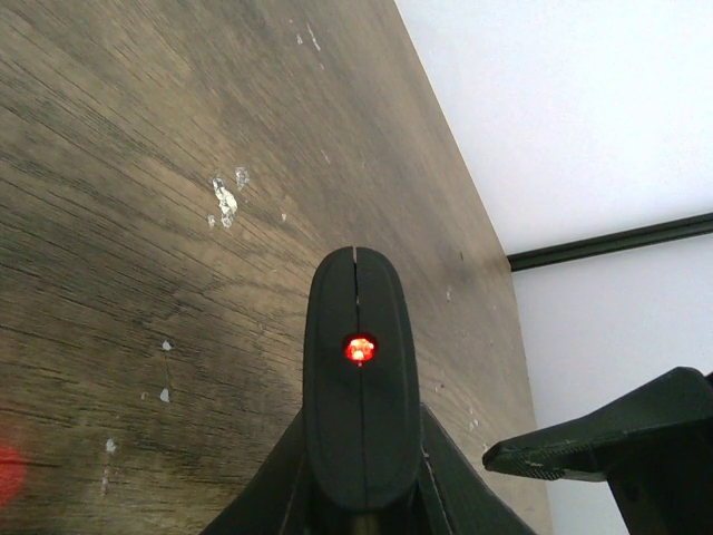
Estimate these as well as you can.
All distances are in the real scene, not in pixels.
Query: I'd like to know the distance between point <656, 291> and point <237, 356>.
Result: 35.4 in
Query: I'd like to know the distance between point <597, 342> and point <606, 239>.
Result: 8.4 in
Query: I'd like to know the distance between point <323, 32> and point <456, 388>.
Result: 10.5 in
